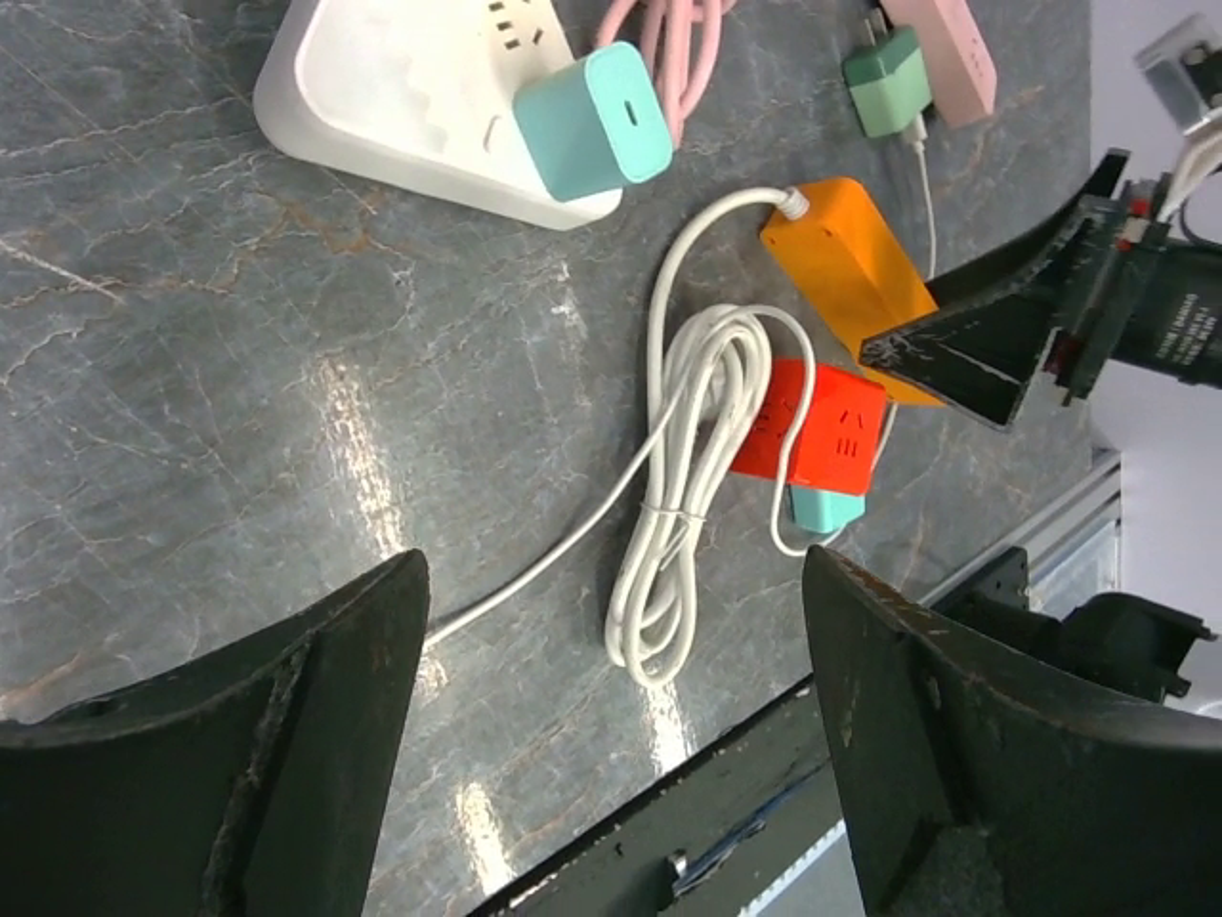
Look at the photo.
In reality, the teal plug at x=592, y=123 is 4.9 centimetres wide.
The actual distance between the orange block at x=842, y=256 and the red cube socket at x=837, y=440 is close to 9.5 centimetres.
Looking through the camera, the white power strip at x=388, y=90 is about 23.1 centimetres away.
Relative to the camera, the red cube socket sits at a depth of 36.3 centimetres.
